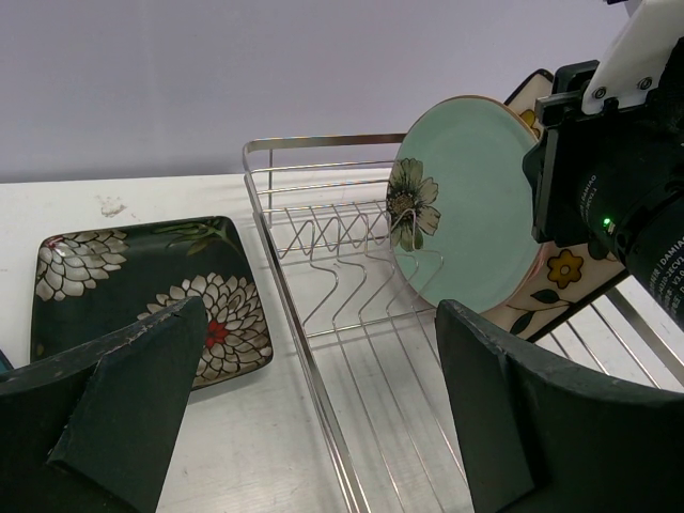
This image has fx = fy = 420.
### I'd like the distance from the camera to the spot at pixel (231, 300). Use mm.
It's 423 millimetres away.

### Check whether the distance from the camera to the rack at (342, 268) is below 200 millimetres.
No.

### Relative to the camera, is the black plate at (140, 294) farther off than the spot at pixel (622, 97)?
Yes.

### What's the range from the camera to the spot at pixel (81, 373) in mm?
The depth is 80 millimetres.

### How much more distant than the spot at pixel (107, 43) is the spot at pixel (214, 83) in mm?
Looks like 66 millimetres.

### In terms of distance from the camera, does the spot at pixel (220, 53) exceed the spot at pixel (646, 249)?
Yes.

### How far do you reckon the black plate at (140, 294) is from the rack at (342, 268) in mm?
My estimate is 218 millimetres.

